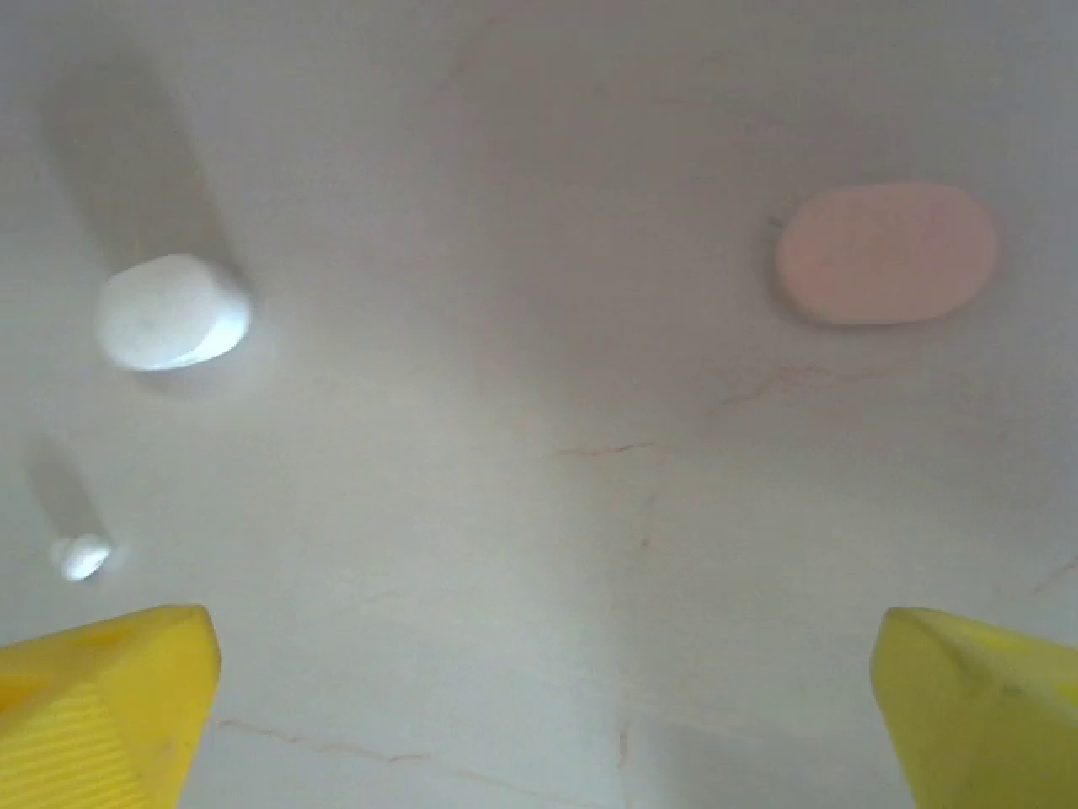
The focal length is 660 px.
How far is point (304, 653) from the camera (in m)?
0.271
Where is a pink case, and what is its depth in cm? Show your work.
Location: (888, 253)
Edges: (886, 184), (886, 324)
Apparent size = 324 - 184 = 140 px
Physical size ~ 4.1 cm
Distance from the camera = focal length * physical size / apparent size = 660 * 4.1 / 140 = 19.3 cm
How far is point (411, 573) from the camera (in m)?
0.258
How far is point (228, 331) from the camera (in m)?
0.260
